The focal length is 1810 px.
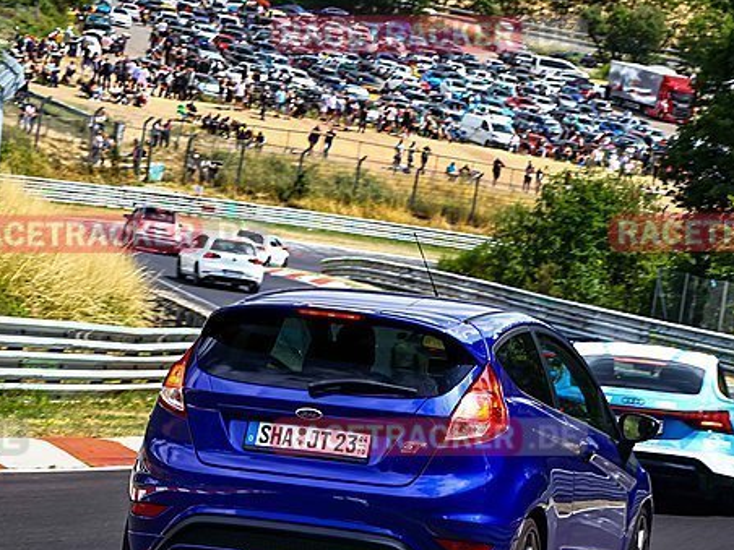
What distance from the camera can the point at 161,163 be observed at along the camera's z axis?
68.6m

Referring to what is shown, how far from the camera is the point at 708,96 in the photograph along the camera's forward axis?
48849 millimetres

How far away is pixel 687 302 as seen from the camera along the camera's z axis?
41.8 meters

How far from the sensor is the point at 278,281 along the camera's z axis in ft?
151

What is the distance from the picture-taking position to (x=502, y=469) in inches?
307

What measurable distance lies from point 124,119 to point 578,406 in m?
65.8

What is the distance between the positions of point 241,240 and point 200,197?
76.1ft

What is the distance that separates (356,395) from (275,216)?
192 feet

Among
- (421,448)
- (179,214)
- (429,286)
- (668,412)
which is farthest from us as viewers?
(179,214)

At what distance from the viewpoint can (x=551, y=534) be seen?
8.27 metres

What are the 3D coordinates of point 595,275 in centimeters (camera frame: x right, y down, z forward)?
(563, 0, 4439)

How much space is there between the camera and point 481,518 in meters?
7.60

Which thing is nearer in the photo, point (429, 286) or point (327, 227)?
point (429, 286)

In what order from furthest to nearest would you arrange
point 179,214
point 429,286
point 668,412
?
point 179,214 → point 429,286 → point 668,412

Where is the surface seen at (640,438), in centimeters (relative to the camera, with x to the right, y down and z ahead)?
(147, 88, 967)

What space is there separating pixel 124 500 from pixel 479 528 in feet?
18.5

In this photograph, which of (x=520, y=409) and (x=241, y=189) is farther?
(x=241, y=189)

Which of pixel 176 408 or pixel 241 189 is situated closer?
pixel 176 408

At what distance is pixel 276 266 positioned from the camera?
162ft

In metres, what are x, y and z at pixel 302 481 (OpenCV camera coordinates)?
(-0.27, 0.87, 7.62)

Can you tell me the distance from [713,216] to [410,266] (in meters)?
8.41

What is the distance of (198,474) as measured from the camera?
7731 mm

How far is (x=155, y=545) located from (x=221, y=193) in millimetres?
61244
